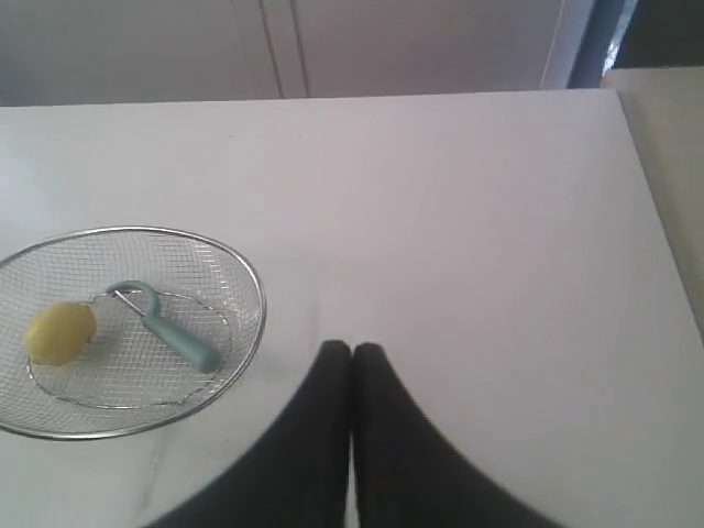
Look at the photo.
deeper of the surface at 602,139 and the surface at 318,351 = surface at 602,139
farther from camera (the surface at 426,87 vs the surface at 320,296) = surface at 426,87
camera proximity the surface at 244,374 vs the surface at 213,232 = surface at 244,374
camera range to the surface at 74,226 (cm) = 69
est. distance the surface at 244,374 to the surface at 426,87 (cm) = 63
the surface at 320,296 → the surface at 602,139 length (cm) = 39
